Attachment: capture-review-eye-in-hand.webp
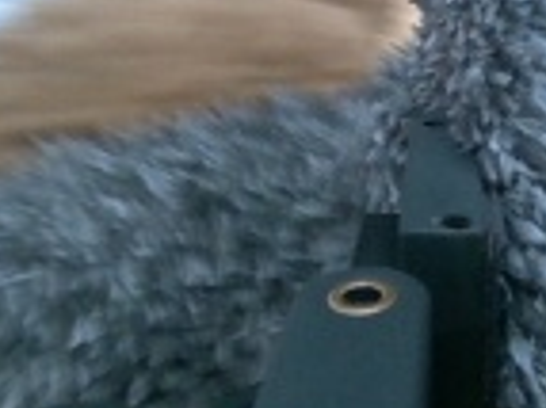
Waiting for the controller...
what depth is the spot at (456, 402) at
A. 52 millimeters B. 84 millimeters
B. 84 millimeters

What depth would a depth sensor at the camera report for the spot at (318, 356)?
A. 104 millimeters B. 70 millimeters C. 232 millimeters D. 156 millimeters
B. 70 millimeters

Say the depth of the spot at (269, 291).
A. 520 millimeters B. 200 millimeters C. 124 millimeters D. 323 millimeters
C. 124 millimeters

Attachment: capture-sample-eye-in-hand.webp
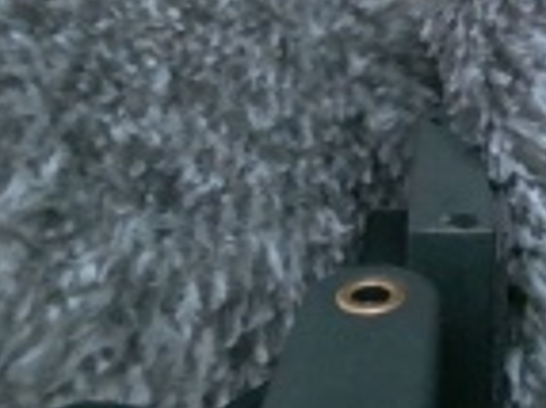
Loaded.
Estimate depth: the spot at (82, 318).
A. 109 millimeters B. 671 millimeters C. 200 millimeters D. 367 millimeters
A. 109 millimeters

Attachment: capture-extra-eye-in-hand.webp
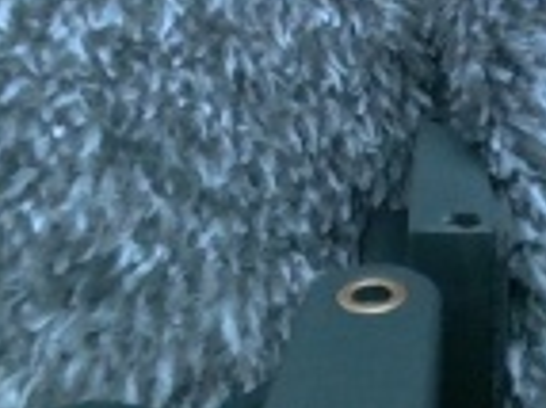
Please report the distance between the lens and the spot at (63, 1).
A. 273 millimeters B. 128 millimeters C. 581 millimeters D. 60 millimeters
B. 128 millimeters

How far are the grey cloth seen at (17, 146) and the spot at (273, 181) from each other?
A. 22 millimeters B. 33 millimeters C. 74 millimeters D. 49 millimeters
B. 33 millimeters

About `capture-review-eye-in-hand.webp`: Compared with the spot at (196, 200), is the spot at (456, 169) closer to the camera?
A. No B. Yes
B. Yes

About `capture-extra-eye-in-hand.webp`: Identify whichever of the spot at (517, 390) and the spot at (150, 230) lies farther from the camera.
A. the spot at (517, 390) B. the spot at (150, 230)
B. the spot at (150, 230)

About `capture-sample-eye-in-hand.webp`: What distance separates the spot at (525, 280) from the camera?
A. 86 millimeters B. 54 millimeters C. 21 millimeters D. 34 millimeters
A. 86 millimeters

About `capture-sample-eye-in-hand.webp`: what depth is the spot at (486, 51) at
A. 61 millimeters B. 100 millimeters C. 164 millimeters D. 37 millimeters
B. 100 millimeters

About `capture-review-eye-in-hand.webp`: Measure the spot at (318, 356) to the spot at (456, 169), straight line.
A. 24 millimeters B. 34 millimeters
B. 34 millimeters

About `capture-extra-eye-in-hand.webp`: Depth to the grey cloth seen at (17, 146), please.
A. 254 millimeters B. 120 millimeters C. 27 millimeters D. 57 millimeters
B. 120 millimeters

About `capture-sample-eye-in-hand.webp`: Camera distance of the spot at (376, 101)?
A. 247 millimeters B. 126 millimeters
B. 126 millimeters

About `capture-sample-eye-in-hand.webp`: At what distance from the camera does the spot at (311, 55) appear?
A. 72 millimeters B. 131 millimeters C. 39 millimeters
B. 131 millimeters

